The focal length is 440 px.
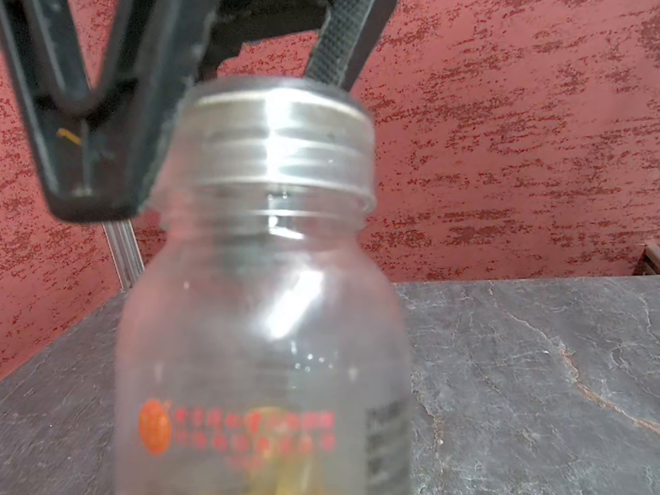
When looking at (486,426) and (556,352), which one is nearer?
(486,426)

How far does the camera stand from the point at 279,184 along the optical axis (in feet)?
0.206

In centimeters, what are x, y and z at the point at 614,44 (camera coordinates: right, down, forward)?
(28.2, -19.1, 51.1)

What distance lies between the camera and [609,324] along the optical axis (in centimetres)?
44.2

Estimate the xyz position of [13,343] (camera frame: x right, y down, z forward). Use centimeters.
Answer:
(-41.8, 11.9, 51.8)

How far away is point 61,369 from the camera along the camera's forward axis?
0.482 metres

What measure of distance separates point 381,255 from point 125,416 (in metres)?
0.591

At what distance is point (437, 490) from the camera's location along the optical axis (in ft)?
0.962

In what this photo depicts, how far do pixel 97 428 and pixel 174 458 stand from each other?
402 mm

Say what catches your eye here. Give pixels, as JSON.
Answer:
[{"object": "clear bottle", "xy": [262, 353]}]

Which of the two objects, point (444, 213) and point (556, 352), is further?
point (444, 213)

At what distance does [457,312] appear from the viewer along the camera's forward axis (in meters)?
0.492

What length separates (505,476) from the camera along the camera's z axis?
0.300 metres

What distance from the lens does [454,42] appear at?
53.6 centimetres

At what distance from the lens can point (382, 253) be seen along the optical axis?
2.104 feet

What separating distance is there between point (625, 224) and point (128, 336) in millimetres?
622

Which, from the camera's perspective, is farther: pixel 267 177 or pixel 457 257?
pixel 457 257

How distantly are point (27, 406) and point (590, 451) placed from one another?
0.502 m
